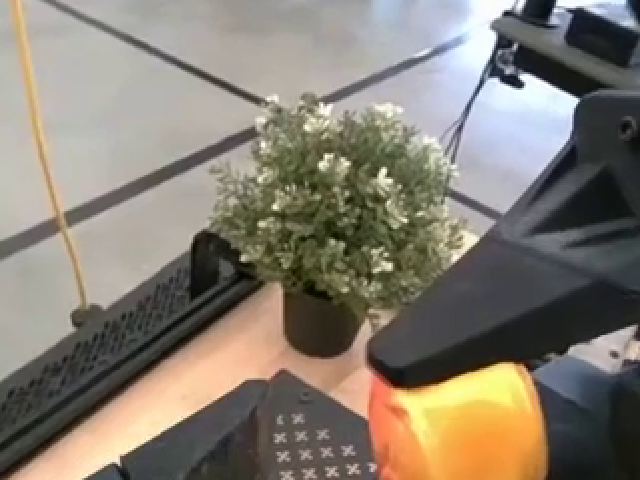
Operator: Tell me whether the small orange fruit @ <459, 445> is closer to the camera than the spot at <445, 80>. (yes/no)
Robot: yes
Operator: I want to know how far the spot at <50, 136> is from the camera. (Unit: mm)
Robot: The depth is 2709 millimetres.
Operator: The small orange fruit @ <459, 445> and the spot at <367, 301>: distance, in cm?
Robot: It comes to 36.6 centimetres.
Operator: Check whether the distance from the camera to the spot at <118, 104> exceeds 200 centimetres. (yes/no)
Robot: yes
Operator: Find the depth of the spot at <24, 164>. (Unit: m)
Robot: The depth is 2.480 metres.
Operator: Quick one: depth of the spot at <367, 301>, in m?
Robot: That's 0.454 metres.
